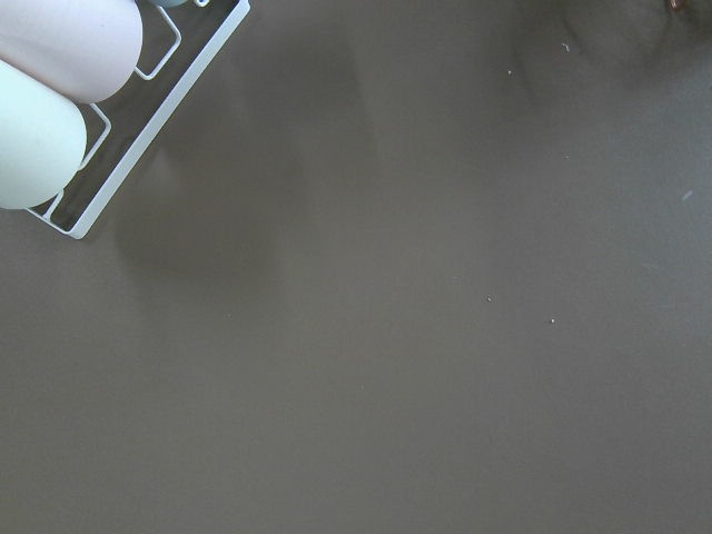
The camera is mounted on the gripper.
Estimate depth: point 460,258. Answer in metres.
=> 0.353 m or so.
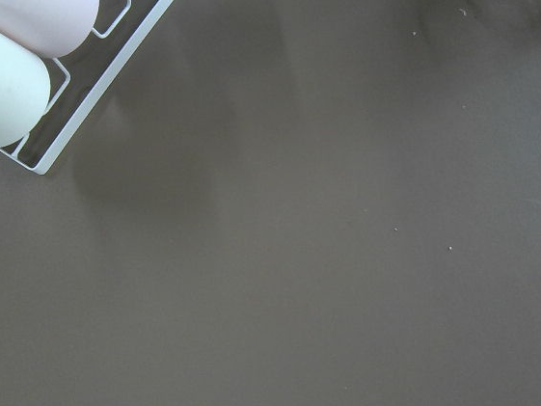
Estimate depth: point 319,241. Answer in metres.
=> 0.348 m or so.
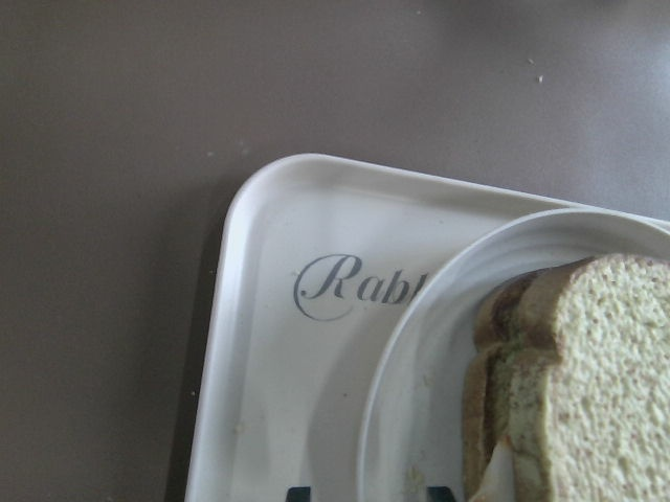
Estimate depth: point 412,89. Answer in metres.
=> 0.226 m or so.
